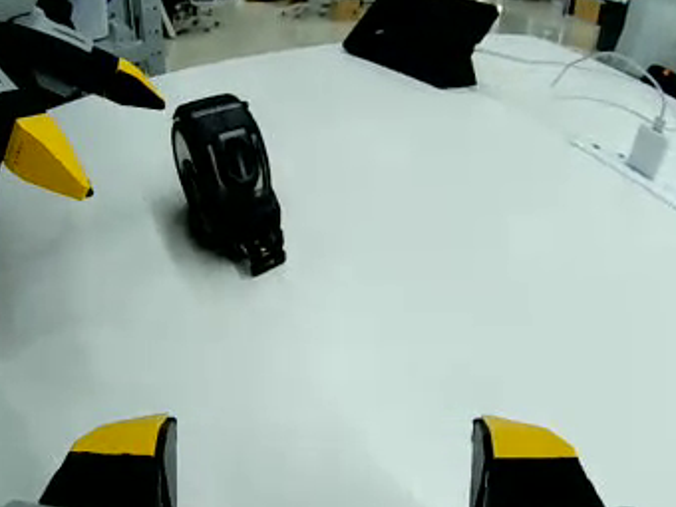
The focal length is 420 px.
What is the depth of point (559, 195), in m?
0.328
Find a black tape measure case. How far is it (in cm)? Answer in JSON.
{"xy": [221, 154], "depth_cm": 22.6}
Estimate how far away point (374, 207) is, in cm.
30.5
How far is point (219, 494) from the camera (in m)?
0.141
